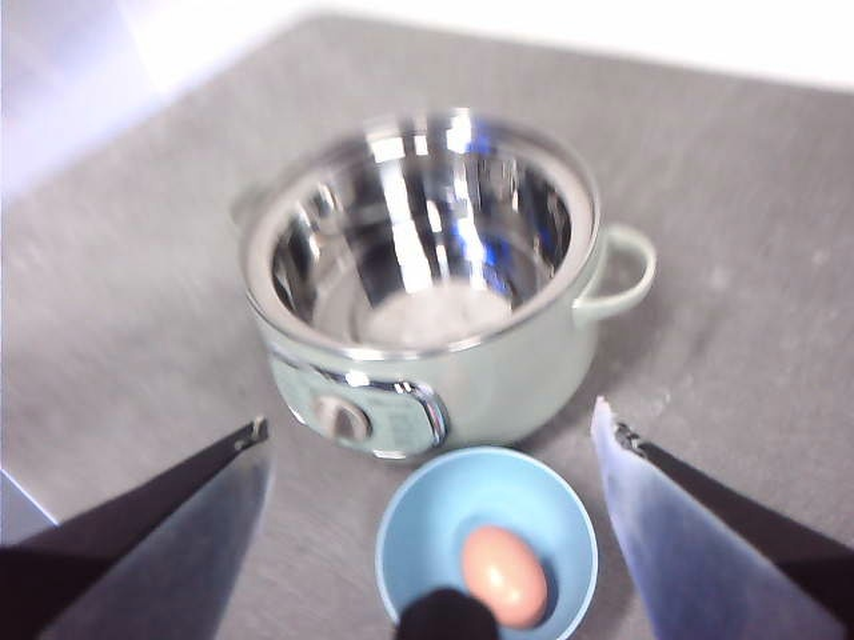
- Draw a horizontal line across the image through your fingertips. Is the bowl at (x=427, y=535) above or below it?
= below
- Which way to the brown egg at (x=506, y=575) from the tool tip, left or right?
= right
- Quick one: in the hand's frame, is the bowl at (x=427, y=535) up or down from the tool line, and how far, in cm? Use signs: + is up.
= -18.5
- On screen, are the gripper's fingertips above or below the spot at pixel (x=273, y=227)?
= below
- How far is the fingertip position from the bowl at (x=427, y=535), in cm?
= 25.9
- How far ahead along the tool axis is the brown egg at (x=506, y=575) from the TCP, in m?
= 0.145
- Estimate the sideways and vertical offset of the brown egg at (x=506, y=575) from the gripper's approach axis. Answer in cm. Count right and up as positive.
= [3.8, -18.2]
